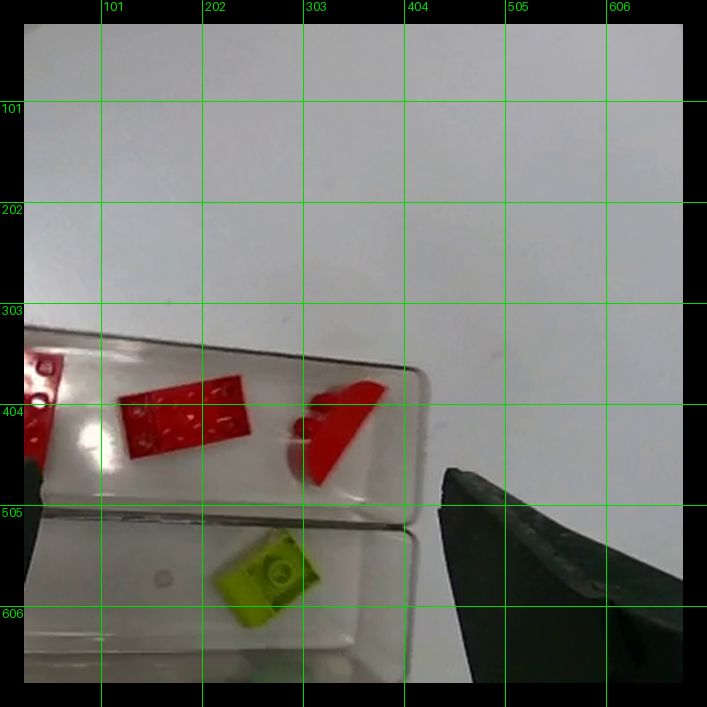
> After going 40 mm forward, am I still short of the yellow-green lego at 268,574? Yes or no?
Yes
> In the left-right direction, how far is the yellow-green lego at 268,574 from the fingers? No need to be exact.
7 mm to the right
